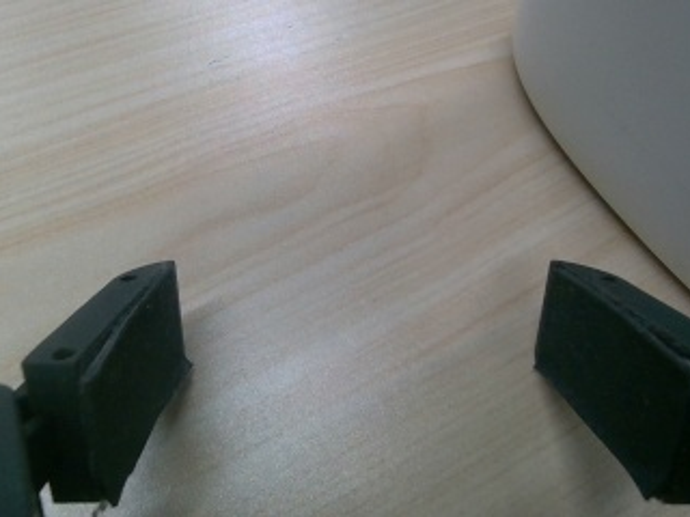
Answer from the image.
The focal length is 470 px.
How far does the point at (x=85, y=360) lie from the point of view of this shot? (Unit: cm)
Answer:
Around 6.1cm.
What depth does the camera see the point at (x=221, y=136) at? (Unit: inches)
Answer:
Around 5.5in.
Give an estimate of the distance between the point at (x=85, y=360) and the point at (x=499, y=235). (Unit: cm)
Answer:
Around 10.5cm.
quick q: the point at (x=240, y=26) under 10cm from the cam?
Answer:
No.
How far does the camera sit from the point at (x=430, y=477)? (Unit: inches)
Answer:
Around 4.0in.
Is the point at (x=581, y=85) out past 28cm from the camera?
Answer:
No.
